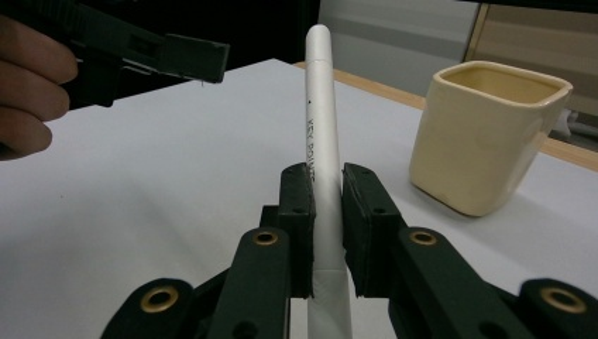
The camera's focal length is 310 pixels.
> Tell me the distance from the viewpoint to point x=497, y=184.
Roughly 23.8 centimetres.
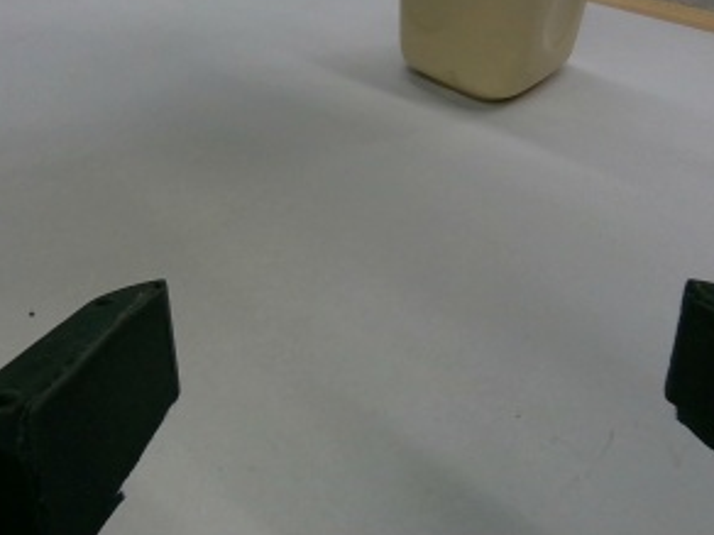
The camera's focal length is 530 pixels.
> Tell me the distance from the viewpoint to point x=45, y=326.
Roughly 19.2 centimetres.
